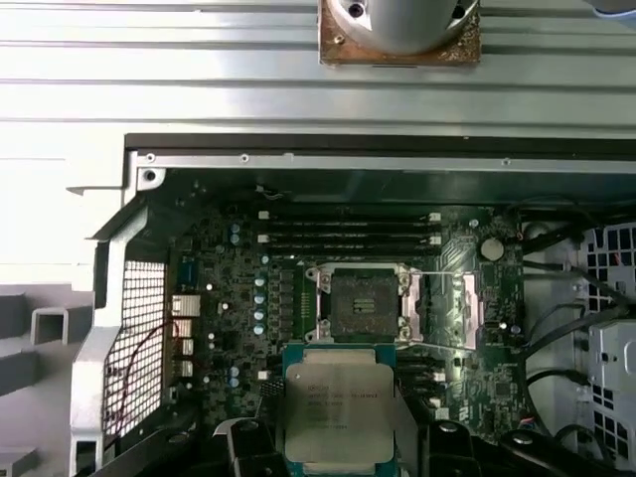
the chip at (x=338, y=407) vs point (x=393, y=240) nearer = chip at (x=338, y=407)
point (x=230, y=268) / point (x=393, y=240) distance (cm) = 14.6
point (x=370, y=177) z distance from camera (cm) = 26.6
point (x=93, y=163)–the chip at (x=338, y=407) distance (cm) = 17.2
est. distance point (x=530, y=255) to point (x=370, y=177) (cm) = 20.1
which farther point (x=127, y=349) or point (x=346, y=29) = point (x=346, y=29)
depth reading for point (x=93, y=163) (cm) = 20.5
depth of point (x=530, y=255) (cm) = 36.7
